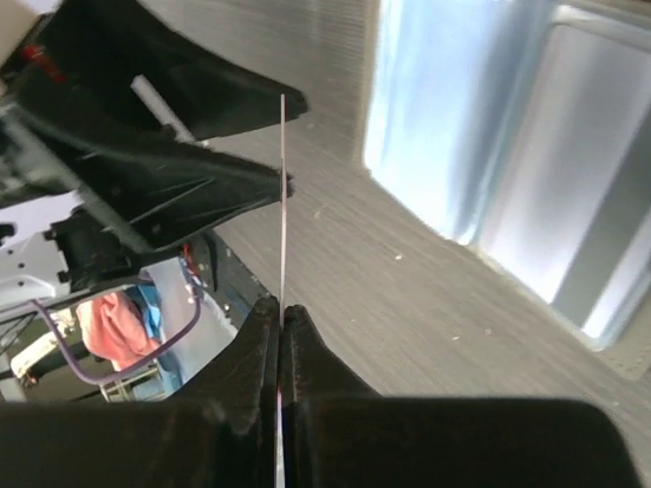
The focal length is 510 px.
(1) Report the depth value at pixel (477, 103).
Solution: Roughly 18.0 cm.
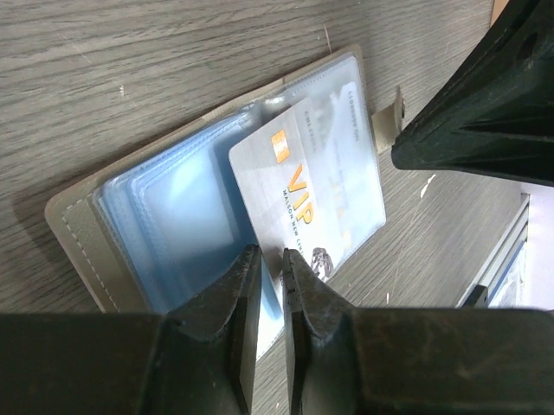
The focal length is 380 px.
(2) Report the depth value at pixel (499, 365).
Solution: Roughly 3.1 cm.
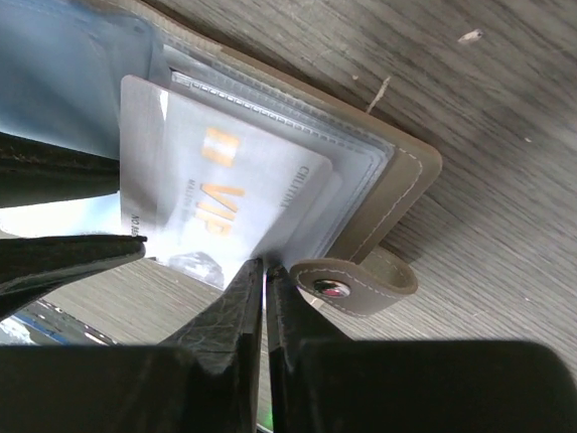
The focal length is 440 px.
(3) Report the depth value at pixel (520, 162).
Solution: Roughly 9.8 cm.
